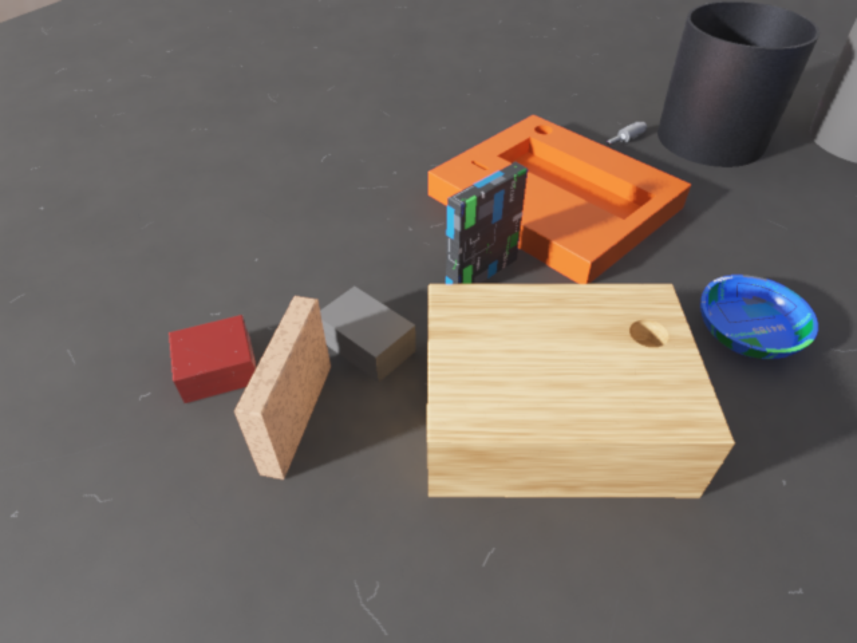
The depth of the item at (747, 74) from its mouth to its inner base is 8.3 centimeters.
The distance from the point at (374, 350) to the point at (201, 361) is 8.6 centimeters.
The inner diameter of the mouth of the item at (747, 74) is 8.2 centimeters.
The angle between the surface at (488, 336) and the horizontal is 0 deg.
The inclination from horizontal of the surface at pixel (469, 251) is 90 deg.
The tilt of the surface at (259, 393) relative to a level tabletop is 0 deg.
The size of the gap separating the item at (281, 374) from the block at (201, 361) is 2.1 centimeters.
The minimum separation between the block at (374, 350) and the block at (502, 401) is 0.8 centimeters.
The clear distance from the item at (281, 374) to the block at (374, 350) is 0.9 centimeters.
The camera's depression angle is 46 deg.
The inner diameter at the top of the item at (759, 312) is 5.5 centimeters.
